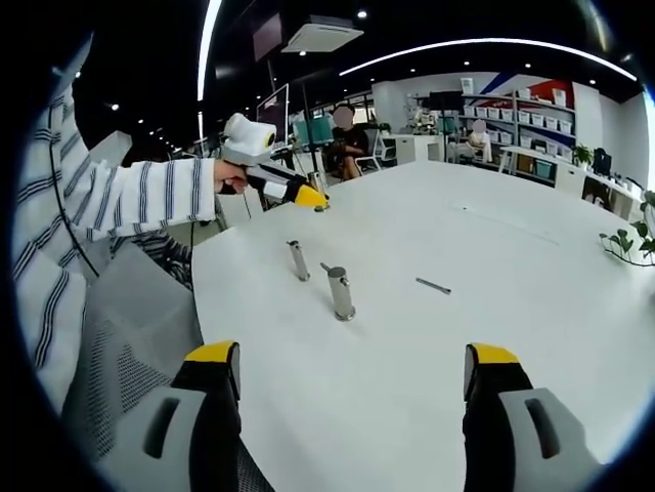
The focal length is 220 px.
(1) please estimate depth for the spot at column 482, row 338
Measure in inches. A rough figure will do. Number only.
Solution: 7
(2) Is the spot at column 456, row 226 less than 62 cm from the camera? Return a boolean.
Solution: true
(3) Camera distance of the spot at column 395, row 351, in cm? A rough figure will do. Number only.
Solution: 20
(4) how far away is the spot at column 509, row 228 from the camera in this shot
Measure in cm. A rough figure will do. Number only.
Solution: 37
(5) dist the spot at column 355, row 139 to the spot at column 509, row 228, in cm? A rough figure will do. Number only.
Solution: 225
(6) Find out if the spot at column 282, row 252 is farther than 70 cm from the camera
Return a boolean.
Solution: false
